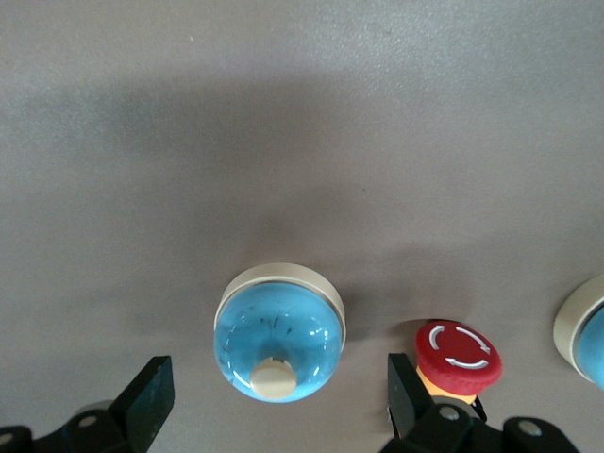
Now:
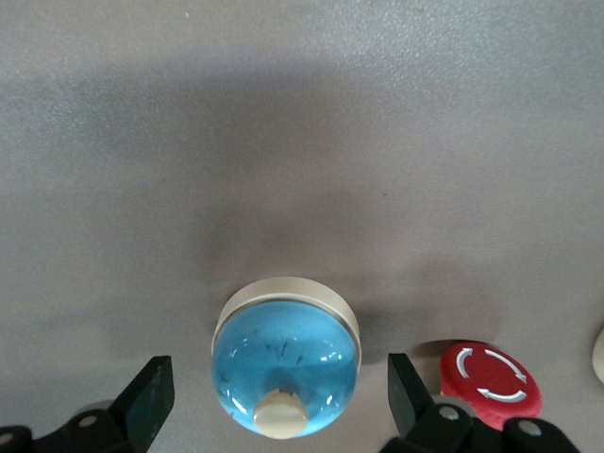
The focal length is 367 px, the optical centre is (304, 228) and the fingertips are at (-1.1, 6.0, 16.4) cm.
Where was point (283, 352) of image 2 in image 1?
[275, 325]
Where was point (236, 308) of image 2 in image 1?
[235, 289]
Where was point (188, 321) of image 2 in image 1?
[193, 302]
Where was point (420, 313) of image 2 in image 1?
[398, 295]
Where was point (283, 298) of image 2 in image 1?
[276, 280]
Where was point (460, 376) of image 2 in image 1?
[431, 348]
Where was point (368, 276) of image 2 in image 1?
[351, 262]
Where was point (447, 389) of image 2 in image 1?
[421, 360]
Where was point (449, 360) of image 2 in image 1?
[423, 336]
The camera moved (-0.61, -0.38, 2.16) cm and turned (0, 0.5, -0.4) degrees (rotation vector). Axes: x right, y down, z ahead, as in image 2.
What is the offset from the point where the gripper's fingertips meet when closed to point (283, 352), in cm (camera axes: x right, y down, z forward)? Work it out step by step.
Match in image 1: (275, 325)
Lens distortion: small
With the camera's turn undone = (275, 325) rotated by (0, -0.5, 0.4) degrees = (271, 325)
Shift in y = 325 − 352 = -27 px
Pixels from centre = 325 − 228 = 97 px
Depth = (focal length × move down − pixels from centre × move ahead) / shift = (367 × (-0.38) − 97 × 2.16) / (-27) = (-139.46 − 209.52) / (-27) = -348.98 / (-27) = 12.9 cm
Right of the camera = (x − centre x) × depth / focal length = (283 − 304) × 12.9 / 367 = -0.7 cm
Down from the camera = (y − centre y) × depth / focal length = (352 − 228) × 12.9 / 367 = 4.4 cm
Offset = (right, down, depth) − fingertips = (-0.7, 4.4, 12.9) − (-1.1, 6.0, 16.4) = (0.4, -1.6, -3.5) cm
Between the fingers? no
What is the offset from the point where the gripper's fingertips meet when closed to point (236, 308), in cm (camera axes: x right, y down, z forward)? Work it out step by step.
Match in image 1: (235, 289)
Lens distortion: small
With the camera's turn undone = (235, 289) rotated by (0, -0.5, 0.4) degrees = (231, 289)
Shift in y = 289 − 308 = -19 px
Pixels from centre = 289 − 228 = 61 px
Depth = (focal length × move down − pixels from centre × move ahead) / shift = (367 × (-0.38) − 61 × 2.16) / (-19) = (-139.46 − 131.76) / (-19) = -271.22 / (-19) = 14.3 cm
Right of the camera = (x − centre x) × depth / focal length = (236 − 304) × 14.3 / 367 = -2.6 cm
Down from the camera = (y − centre y) × depth / focal length = (308 − 228) × 14.3 / 367 = 3.1 cm
Offset = (right, down, depth) − fingertips = (-2.6, 3.1, 14.3) − (-1.1, 6.0, 16.4) = (-1.5, -2.9, -2.1) cm
Between the fingers? no
